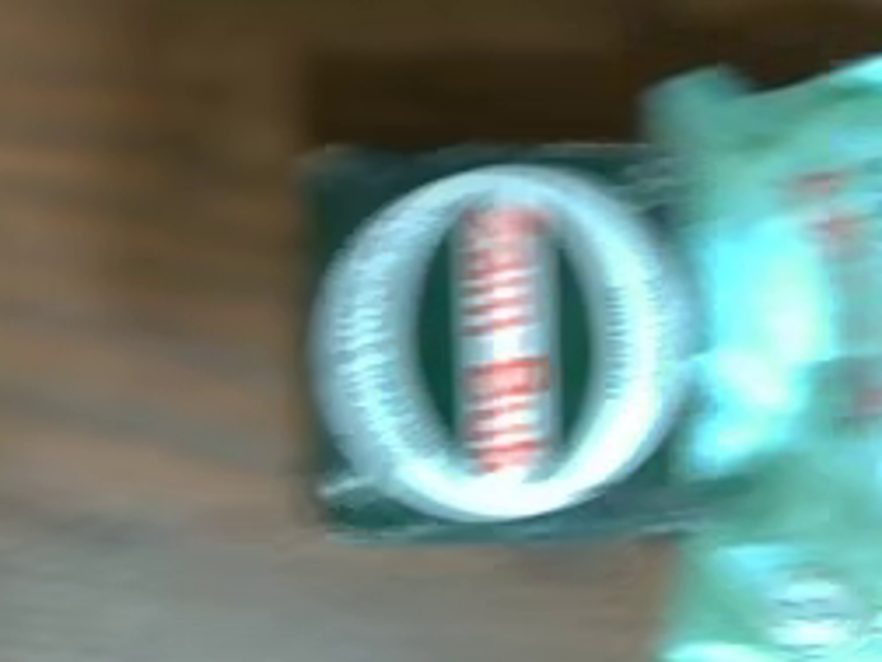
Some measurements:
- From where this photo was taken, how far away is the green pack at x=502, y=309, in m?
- The camera is 0.182 metres from the green pack at x=502, y=309.
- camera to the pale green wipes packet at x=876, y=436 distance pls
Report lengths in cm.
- Close to 17.7 centimetres.
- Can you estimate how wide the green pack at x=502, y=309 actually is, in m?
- roughly 0.062 metres
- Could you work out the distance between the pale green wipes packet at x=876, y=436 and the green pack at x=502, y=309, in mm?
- Somewhere around 61 millimetres.
